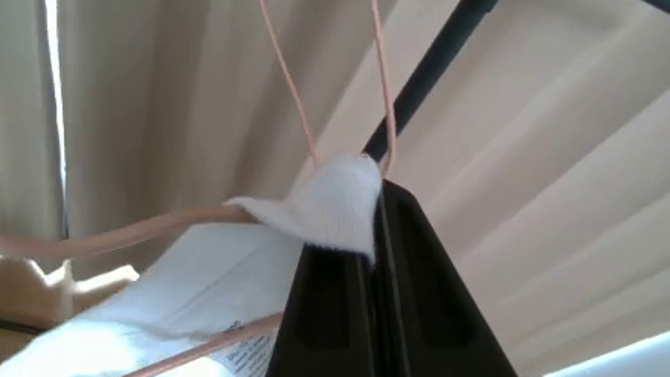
Work out which of the surface at [621, 287] and the surface at [136, 66] is closer to the camera. Answer: The nearer one is the surface at [136, 66].
What distance is the surface at [600, 350] from the camera at? Use inches. Answer: 52.3 in.
Who is nearer to the camera, the surface at [565, 293] or the surface at [188, 25]? Answer: It looks like the surface at [188, 25] is nearer.
If I'm looking through this camera, how far away is the surface at [168, 63]? Use inches. Answer: 29.2 in.
Tell me the distance from the camera to the surface at [623, 299]. Use inches. Answer: About 43.6 in from the camera.
